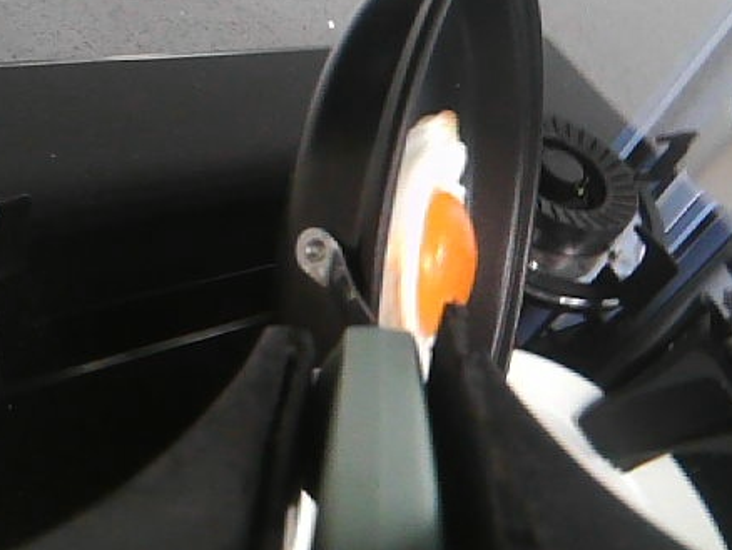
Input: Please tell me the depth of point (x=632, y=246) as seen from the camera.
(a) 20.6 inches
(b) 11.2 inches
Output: (a)
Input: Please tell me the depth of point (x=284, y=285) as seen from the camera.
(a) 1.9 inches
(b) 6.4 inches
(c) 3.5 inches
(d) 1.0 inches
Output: (b)
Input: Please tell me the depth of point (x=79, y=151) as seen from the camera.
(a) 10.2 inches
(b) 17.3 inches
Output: (b)
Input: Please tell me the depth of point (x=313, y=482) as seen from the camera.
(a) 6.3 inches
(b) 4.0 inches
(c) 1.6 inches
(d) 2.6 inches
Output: (b)
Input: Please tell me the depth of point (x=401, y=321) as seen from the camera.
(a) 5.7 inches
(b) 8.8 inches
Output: (b)
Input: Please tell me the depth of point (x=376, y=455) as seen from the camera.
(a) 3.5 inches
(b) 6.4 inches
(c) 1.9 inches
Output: (a)
